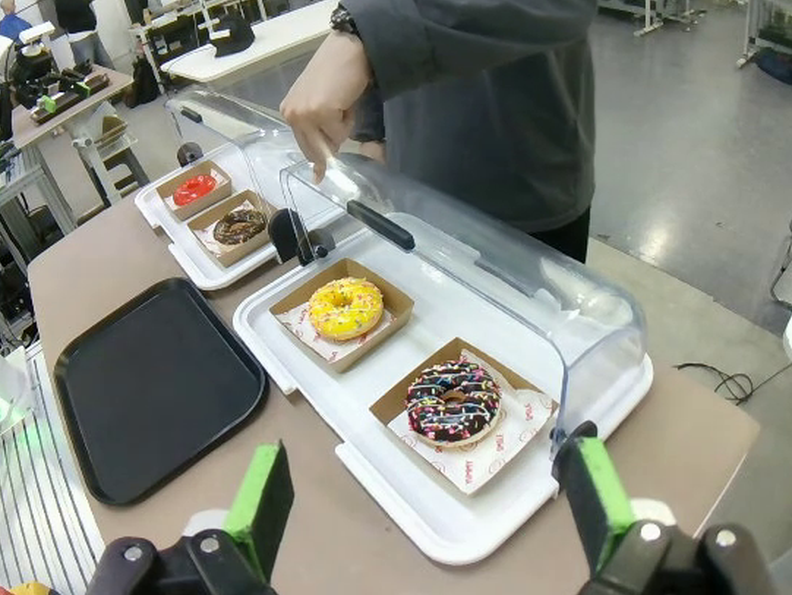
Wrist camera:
The true width of the yellow donut at (344, 308) is 9 centimetres.
